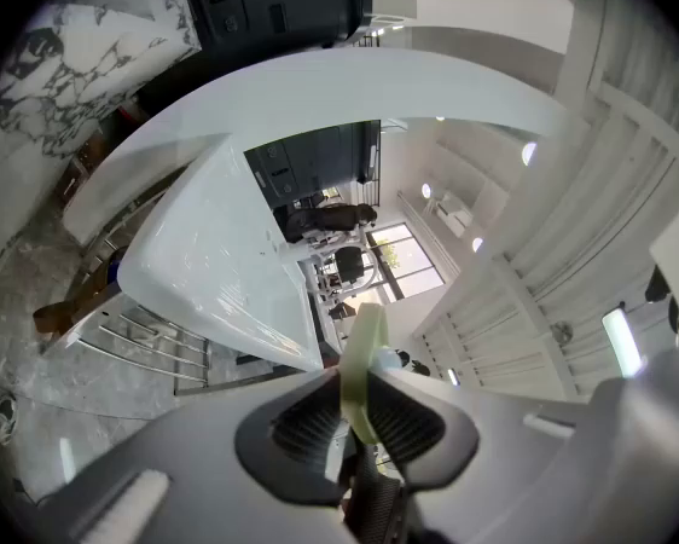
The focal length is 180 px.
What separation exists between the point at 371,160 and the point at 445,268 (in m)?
5.797

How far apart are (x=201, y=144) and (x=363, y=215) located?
51.28 inches

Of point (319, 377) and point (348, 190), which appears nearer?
point (319, 377)

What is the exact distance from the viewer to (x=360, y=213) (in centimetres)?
147.5

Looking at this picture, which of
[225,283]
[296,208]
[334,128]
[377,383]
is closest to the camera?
[377,383]

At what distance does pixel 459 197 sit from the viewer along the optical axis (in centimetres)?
507.5

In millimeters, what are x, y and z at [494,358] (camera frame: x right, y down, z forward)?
(2479, 1355, 2160)

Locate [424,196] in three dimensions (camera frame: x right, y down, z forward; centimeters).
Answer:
(298.0, -271.0, 584.5)

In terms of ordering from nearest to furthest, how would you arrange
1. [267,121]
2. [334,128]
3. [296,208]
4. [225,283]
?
[267,121]
[225,283]
[334,128]
[296,208]

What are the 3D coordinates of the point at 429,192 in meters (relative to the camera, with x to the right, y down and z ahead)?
(3.013, -2.721, 5.532)

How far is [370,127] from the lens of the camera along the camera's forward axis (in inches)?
26.52

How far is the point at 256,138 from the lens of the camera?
414 millimetres

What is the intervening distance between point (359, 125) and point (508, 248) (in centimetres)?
201.4

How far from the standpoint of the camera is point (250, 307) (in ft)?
2.085

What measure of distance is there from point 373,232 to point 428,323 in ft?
13.765

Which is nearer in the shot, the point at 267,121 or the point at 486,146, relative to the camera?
the point at 267,121

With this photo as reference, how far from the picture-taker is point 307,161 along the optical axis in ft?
2.625

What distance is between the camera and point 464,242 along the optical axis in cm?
529.3

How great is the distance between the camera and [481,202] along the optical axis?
4291 millimetres

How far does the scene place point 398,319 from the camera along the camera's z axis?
509.1 centimetres

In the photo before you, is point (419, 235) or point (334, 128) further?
point (419, 235)

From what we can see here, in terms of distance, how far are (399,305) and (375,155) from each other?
16.582 ft

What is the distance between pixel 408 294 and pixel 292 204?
517.8cm
